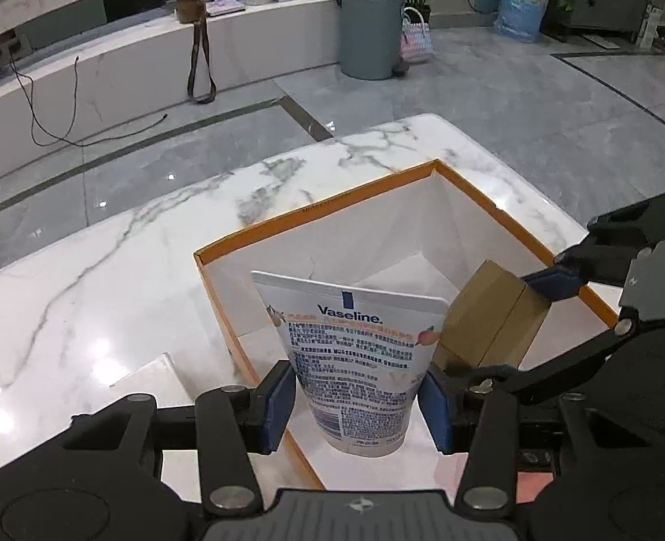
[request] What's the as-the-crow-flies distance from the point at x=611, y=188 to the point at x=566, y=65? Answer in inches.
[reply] 45.1 in
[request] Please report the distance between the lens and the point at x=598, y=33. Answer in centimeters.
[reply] 237.3 cm
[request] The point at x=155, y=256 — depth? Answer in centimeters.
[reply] 42.7 cm
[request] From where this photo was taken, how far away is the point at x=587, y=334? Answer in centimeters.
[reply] 26.3 cm
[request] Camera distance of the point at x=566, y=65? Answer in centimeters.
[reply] 186.4 cm
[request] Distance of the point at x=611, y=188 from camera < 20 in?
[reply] no
